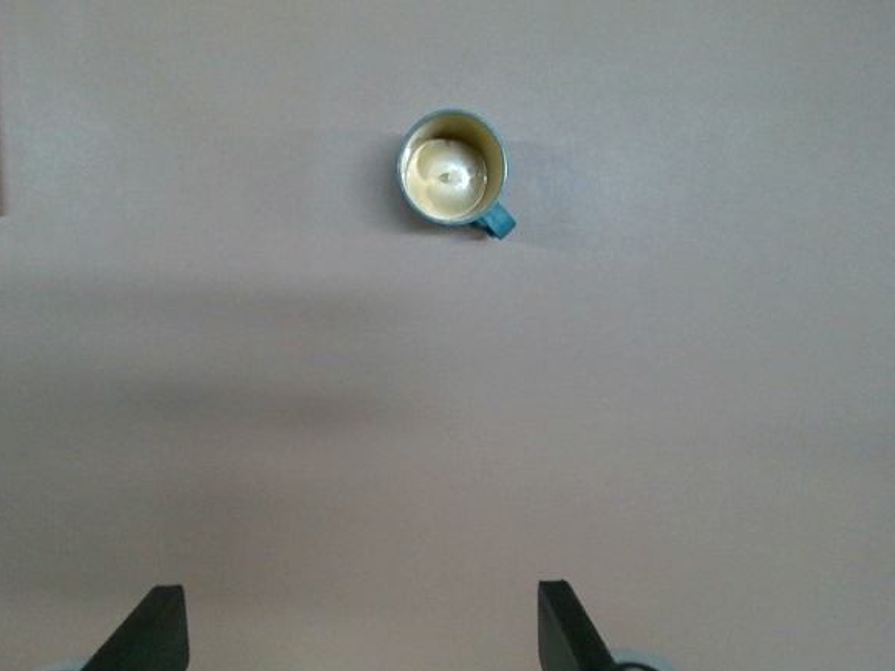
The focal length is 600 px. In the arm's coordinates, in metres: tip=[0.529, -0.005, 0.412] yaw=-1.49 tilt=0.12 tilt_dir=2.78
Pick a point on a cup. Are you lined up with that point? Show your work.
Cup: pixel (453, 158)
Going straight down, the gripper lands at: (410, 338)
Error right in the picture: about 0.038 m
Error up in the picture: about 0.162 m
Picture right, in the arm's axes = (cos(yaw), sin(yaw)) = (cos(-1.49), sin(-1.49)) = (0.081, -0.997)
Picture up, in the arm's axes = (-sin(yaw), cos(yaw)) = (0.997, 0.081)
Move = error right * picture right + error up * picture up = 0.038 * (0.081, -0.997) + 0.162 * (0.997, 0.081) = (0.165, -0.025) m
New position = tip + move = (0.529, -0.005) + (0.165, -0.025) = (0.694, -0.030) m
Length of the move = sqrt(0.165^2 + (-0.025)^2) = 0.167 m
Lined up (within 0.02 m)? 0.167 >= 0.02, so no
